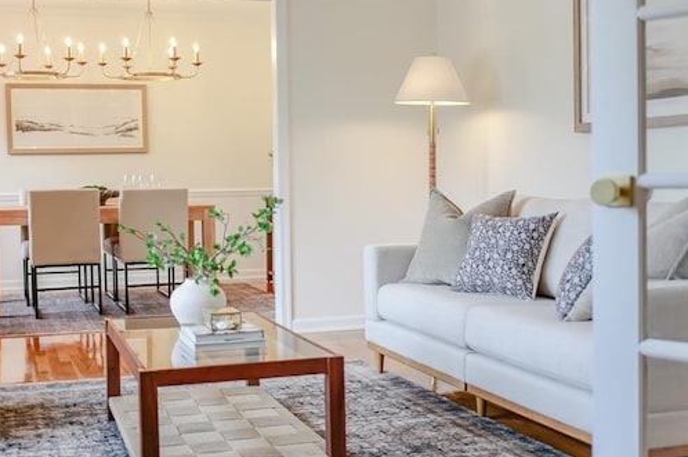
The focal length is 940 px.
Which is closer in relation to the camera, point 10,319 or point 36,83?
point 10,319

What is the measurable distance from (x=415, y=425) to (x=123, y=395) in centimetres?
126

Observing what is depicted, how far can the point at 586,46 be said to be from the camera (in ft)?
14.8

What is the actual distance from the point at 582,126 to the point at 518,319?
1.57 m

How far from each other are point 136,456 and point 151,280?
549cm

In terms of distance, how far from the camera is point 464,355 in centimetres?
367

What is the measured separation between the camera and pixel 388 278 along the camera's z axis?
14.8 ft

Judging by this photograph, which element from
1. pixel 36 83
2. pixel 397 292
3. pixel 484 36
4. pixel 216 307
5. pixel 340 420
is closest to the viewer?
pixel 340 420

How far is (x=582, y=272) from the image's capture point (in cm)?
322

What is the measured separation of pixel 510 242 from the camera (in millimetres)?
3927

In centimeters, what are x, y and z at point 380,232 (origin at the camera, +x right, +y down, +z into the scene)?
(24, 3, 604)

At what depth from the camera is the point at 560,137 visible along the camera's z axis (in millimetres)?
4747

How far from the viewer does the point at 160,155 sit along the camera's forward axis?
27.3ft

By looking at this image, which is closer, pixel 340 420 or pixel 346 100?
pixel 340 420

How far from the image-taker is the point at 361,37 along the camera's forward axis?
591 centimetres

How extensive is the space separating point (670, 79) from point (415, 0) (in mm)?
4611

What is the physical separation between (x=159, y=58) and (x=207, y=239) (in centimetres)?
193

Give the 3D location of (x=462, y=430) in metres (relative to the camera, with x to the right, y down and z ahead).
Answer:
(0.43, 0.74, 3.46)

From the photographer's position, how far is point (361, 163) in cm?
596

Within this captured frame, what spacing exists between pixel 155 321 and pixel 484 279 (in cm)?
138

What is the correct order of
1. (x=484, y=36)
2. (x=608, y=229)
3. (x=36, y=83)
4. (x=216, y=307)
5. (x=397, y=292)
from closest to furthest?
(x=608, y=229) → (x=216, y=307) → (x=397, y=292) → (x=484, y=36) → (x=36, y=83)

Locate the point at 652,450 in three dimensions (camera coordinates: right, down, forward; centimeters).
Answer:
(53, 38, 162)
